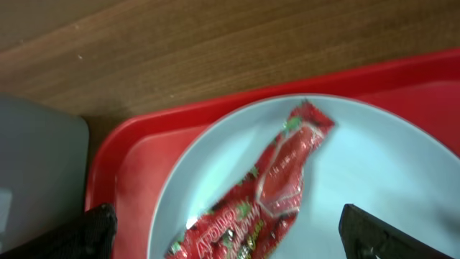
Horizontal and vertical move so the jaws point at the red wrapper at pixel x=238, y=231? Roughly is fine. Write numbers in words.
One centimetre to the right; four centimetres down

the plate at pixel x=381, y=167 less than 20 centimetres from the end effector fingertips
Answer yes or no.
Yes

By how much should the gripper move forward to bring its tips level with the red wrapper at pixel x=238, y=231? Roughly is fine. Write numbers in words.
Three centimetres

